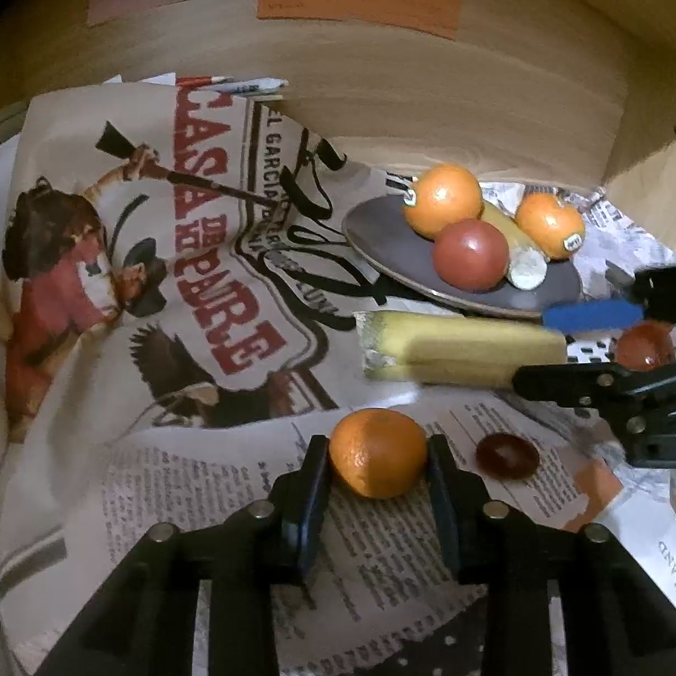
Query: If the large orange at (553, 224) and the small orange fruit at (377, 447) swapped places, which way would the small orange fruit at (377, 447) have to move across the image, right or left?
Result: right
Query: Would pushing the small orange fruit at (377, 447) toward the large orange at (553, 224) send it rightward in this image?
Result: yes
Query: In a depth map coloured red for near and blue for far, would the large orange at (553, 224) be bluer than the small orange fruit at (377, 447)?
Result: yes
